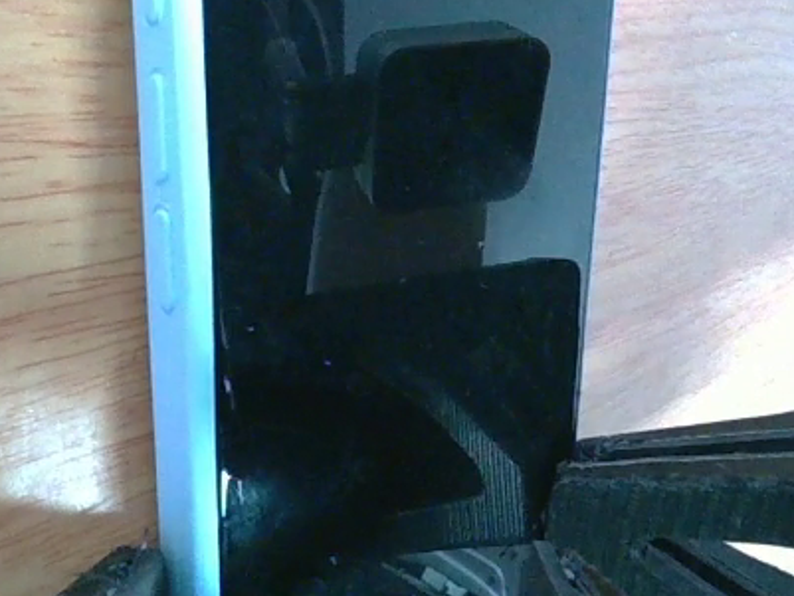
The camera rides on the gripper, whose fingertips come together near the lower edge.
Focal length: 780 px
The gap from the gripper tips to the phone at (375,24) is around 6.9 cm.
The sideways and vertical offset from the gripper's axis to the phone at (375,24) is 0.3 cm right and 6.3 cm up.
